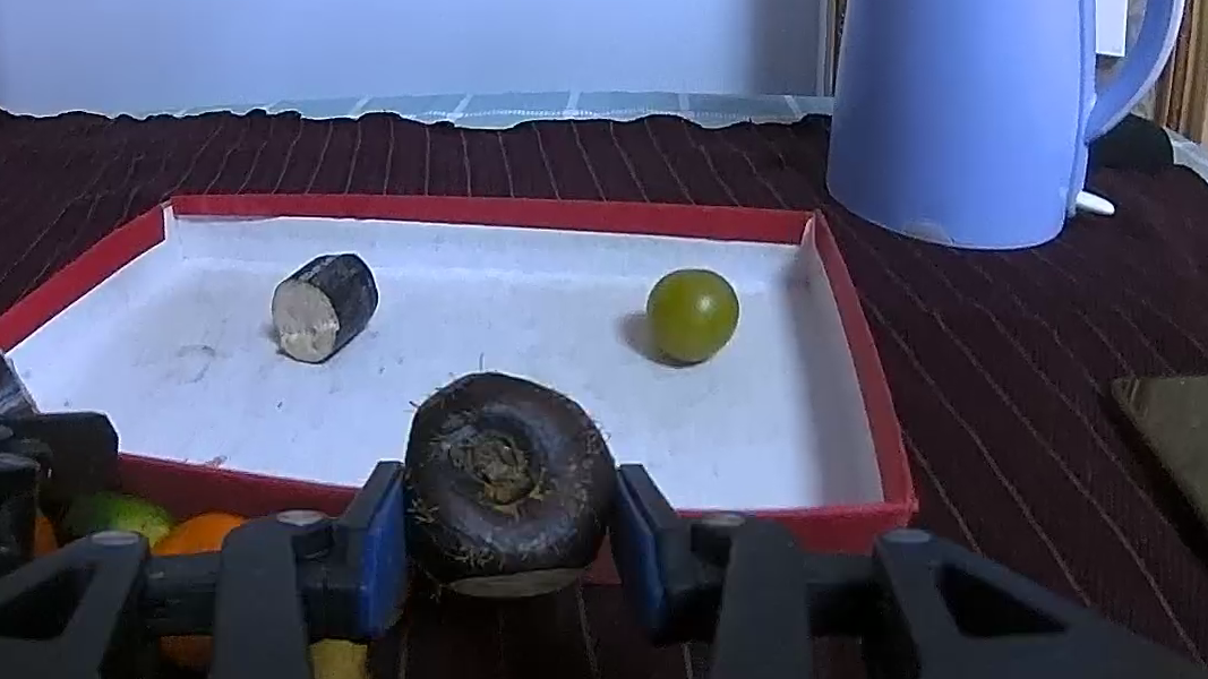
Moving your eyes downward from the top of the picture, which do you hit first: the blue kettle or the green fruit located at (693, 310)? the blue kettle
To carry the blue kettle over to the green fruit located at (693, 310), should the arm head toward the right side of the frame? no
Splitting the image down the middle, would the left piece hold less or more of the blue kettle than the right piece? less
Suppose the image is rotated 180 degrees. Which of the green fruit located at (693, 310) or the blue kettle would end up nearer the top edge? the green fruit
